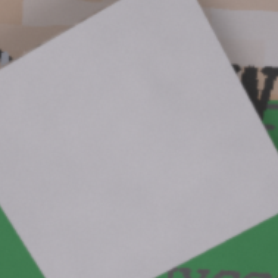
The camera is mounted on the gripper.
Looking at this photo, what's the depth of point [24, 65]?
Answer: The camera is 22.1 centimetres from point [24, 65].
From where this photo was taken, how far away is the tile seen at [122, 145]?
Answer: Looks like 23.1 centimetres.
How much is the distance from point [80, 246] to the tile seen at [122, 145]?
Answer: I'd say 3.7 centimetres.
